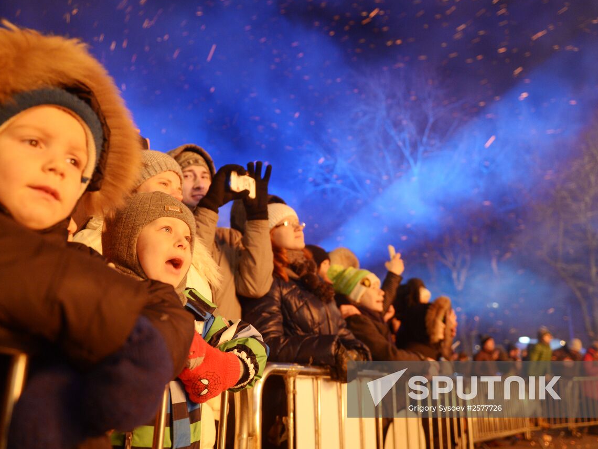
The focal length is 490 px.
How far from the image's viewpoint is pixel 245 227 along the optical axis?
3233 millimetres

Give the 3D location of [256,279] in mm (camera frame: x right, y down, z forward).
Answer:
(-274, 351, 3189)

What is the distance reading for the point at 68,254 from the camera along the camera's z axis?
919mm

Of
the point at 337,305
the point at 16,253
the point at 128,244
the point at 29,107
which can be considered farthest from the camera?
the point at 337,305

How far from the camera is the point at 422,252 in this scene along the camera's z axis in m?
23.5

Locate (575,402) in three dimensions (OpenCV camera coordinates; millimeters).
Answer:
(5644, 3635, 9874)

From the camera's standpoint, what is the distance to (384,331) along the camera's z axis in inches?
189

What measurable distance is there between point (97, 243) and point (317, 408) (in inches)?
68.2

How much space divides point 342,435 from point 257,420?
1059 millimetres

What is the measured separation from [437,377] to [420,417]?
47cm

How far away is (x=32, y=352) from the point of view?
3.14 feet

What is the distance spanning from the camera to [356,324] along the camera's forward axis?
4421 mm

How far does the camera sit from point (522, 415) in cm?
885

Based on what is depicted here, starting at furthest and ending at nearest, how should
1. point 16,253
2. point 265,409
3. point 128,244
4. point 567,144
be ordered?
1. point 567,144
2. point 265,409
3. point 128,244
4. point 16,253

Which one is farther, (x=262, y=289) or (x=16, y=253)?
(x=262, y=289)

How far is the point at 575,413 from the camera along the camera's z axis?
9824 mm

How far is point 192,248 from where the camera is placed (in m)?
2.01

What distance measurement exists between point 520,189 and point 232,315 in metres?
20.0

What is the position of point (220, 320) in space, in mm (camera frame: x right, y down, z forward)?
(-339, 417, 2163)

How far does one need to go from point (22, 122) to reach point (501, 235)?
2707 cm

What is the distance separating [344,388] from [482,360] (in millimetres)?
7343

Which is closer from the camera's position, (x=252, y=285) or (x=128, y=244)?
(x=128, y=244)

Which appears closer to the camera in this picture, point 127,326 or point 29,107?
point 127,326
